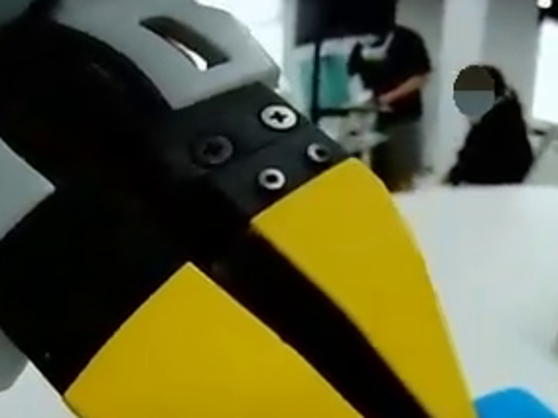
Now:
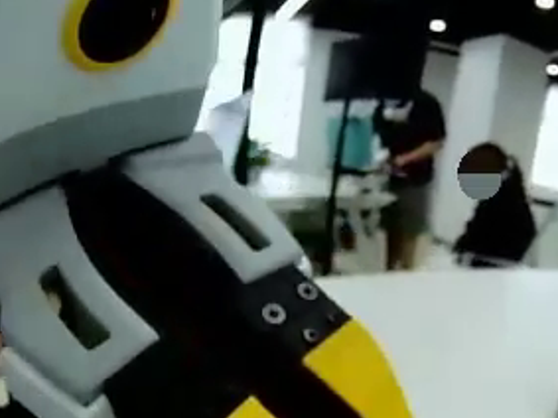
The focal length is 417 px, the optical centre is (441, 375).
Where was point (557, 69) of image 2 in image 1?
[548, 2]
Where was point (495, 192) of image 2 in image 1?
[488, 111]
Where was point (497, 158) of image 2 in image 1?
[491, 76]
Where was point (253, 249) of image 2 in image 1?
moved
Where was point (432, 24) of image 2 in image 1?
out of view
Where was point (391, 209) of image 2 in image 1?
[380, 149]
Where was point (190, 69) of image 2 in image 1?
moved
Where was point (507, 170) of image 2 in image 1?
[503, 95]
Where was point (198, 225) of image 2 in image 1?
moved
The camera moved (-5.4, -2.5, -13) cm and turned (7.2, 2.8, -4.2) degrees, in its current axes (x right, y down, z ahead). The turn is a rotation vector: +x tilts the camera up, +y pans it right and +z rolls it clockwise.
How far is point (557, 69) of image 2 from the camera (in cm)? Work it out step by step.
Match in image 1: (548, 2)
Lens distortion: too large to triangulate
Depth by eye ≈ 356.2 cm
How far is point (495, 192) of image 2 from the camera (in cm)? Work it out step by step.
Match in image 1: (488, 111)
Lens distortion: too large to triangulate
Depth by eye ≈ 171.0 cm
